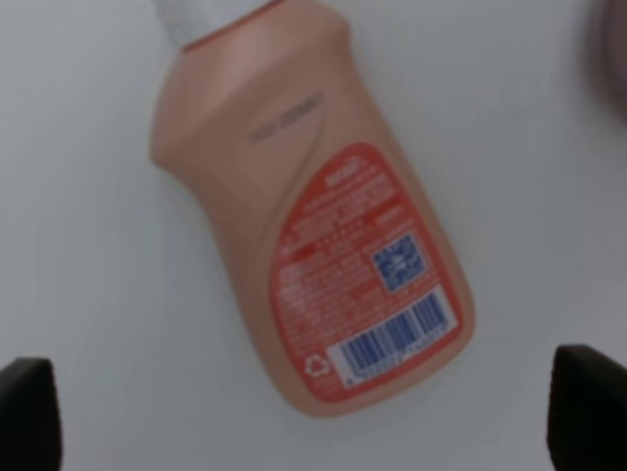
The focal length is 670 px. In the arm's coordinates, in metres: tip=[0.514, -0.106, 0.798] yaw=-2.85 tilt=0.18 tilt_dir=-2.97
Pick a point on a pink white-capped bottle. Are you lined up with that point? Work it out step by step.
Pink white-capped bottle: pixel (313, 244)
Spot straight below the gripper: (270, 289)
Offset right in the picture ≈ 0.009 m
Offset up in the picture ≈ 0.011 m
Picture right, in the arm's axes = (cos(yaw), sin(yaw)) = (cos(-2.85), sin(-2.85)) = (-0.958, -0.287)
Picture up, in the arm's axes = (-sin(yaw), cos(yaw)) = (0.287, -0.958)
Move = offset right × picture right + offset up × picture up = 0.009 × (-0.958, -0.287) + 0.011 × (0.287, -0.958) = (-0.005, -0.013) m
Goal = tip + move = (0.514, -0.106) + (-0.005, -0.013) = (0.509, -0.119) m
Distance to move = √((-0.005)² + (-0.013)²) = 0.014 m
Lined up (within 0.02 m)? 0.014 < 0.02, so yes
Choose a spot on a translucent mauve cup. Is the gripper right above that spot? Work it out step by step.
Translucent mauve cup: pixel (620, 45)
Spot straight below the gripper: (270, 289)
Offset right in the picture ≈ 0.098 m
Offset up in the picture ≈ 0.045 m
Picture right, in the arm's axes = (cos(yaw), sin(yaw)) = (cos(-2.85), sin(-2.85)) = (-0.958, -0.287)
Picture up, in the arm's axes = (-sin(yaw), cos(yaw)) = (0.287, -0.958)
Move = offset right × picture right + offset up × picture up = 0.098 × (-0.958, -0.287) + 0.045 × (0.287, -0.958) = (-0.081, -0.071) m
Goal = tip + move = (0.514, -0.106) + (-0.081, -0.071) = (0.433, -0.177) m
Distance to move = √((-0.081)² + (-0.071)²) = 0.108 m
Lined up (within 0.02 m)? 0.108 ≥ 0.02, so no
